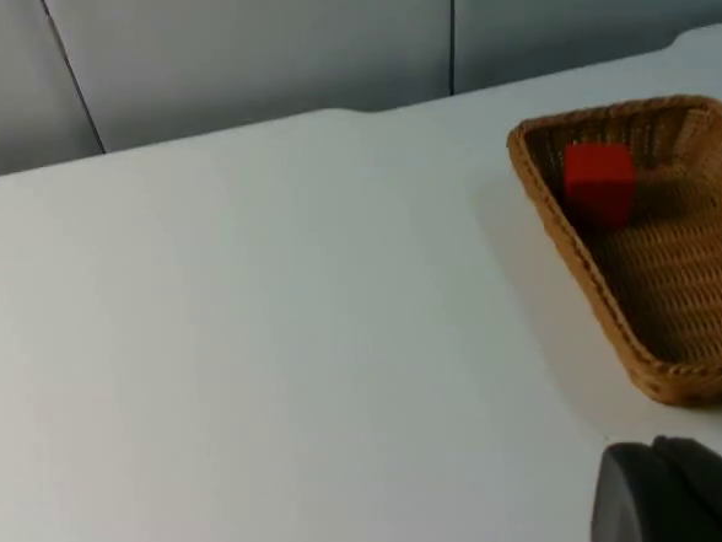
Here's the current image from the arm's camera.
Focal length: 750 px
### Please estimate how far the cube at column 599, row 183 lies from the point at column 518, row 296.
11.1 cm

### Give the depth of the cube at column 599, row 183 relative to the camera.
59.0 cm

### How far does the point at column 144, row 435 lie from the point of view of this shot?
51.8 cm

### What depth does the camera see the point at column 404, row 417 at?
50.7 cm

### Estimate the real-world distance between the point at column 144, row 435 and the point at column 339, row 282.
18.8 cm

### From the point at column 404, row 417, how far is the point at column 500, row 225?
20.9 cm

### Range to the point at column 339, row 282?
60.4 cm

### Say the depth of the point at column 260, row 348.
56.1 cm

